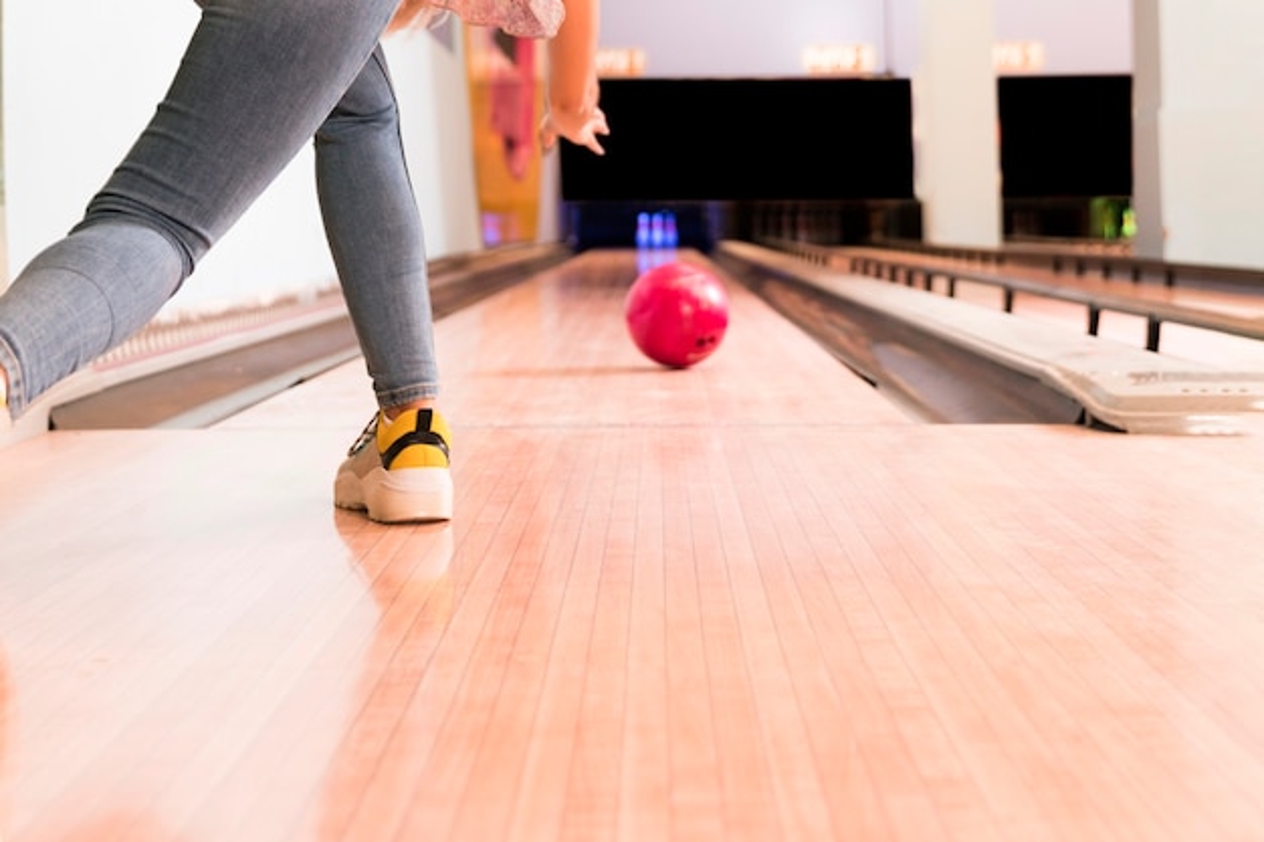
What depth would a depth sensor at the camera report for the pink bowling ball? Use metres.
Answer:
4.55 metres
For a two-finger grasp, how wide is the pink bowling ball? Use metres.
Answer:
0.19 metres
